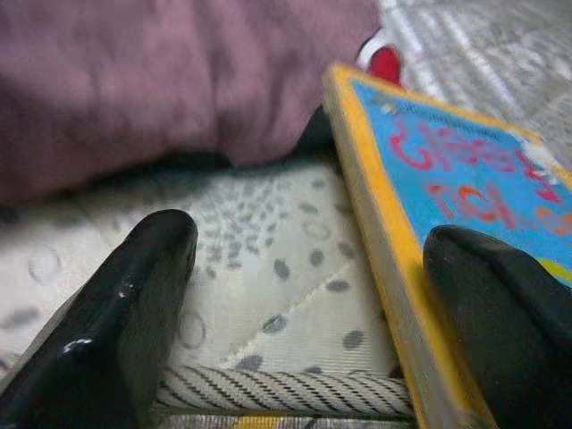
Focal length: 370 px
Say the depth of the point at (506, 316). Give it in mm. Its depth is about 66 mm.
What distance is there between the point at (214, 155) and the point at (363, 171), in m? It comes to 0.059 m.
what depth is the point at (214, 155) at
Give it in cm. Its depth is about 14.4 cm.
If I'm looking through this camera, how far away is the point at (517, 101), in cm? It's 29.4 cm away.
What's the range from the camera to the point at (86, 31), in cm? Maybe 9.7 cm.
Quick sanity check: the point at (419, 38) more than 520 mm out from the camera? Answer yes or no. No.
